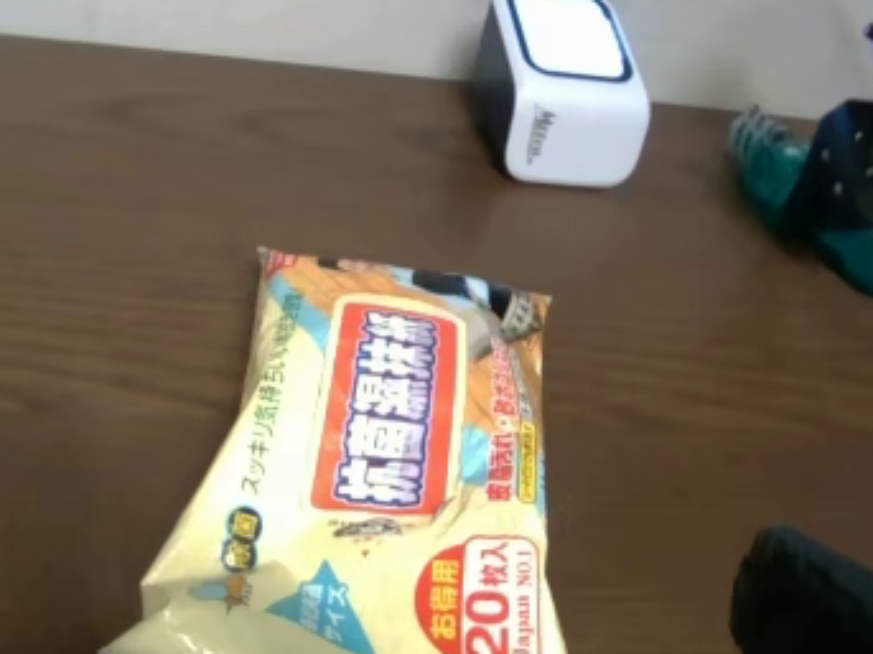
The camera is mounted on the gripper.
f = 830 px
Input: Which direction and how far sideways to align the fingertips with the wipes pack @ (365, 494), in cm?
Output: 1.0 centimeters right
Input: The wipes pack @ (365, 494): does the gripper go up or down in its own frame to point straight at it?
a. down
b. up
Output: a
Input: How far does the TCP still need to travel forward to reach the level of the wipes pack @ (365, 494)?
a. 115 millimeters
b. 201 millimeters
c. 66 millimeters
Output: a
